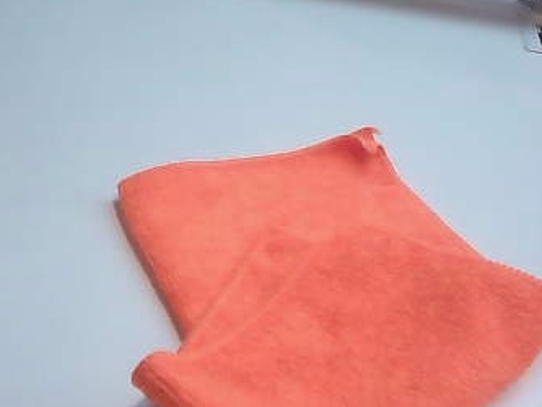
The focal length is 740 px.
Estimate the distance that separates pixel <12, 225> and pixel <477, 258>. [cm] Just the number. 22.1
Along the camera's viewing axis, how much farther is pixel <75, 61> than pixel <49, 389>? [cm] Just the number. 24.7
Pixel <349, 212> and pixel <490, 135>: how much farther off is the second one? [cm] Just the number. 10.7
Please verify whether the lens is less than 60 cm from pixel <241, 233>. yep
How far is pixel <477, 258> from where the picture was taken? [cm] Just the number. 33.7
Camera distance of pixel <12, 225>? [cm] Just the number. 35.9
